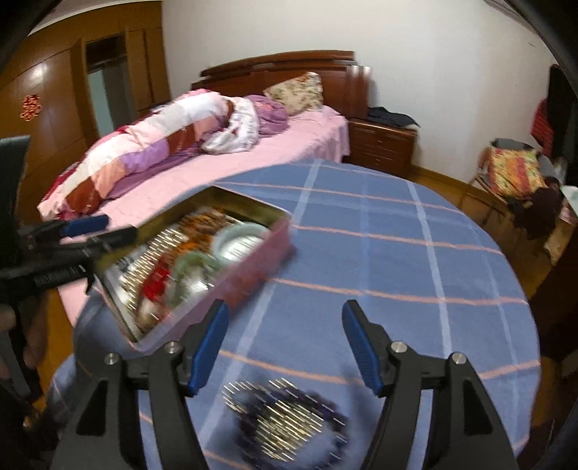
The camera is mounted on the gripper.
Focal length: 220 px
[request] In terms of depth, which comes first from the camera: the surface at (377, 367) or the surface at (152, 347)?
[A] the surface at (377, 367)
[B] the surface at (152, 347)
[reply] A
[request] Distance from camera to the surface at (327, 177): does it exceed 20 cm?
[A] No
[B] Yes
[reply] B
[request] which one closer to camera, the surface at (268, 80) or the surface at (463, 209)?
[A] the surface at (268, 80)
[B] the surface at (463, 209)
[reply] B
